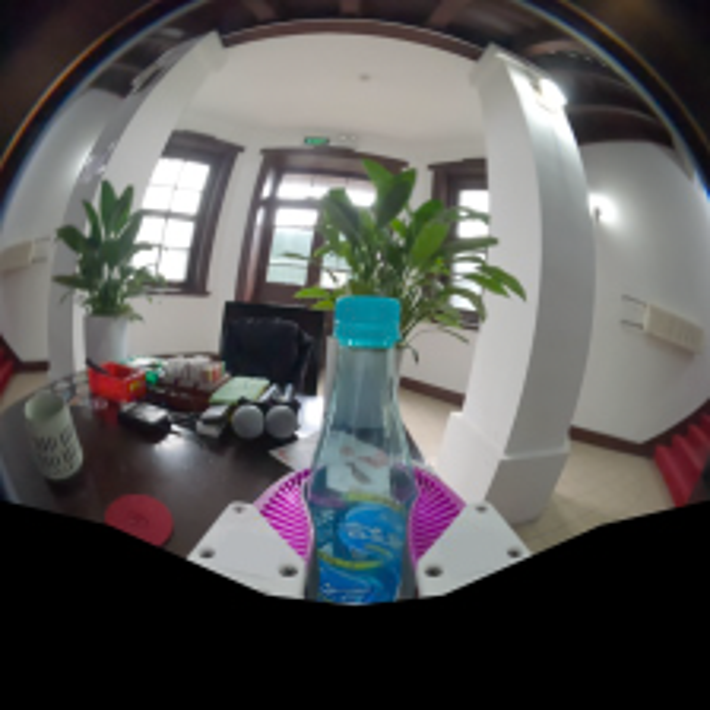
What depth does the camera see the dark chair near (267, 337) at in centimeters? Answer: 94 cm
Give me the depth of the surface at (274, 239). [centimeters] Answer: 346 cm
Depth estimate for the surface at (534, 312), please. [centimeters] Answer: 88 cm
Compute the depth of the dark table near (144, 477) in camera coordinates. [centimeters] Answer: 24 cm
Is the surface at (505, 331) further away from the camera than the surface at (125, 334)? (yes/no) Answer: yes
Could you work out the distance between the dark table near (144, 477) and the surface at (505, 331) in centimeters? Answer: 127 cm
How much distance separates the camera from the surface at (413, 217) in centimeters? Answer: 51 cm
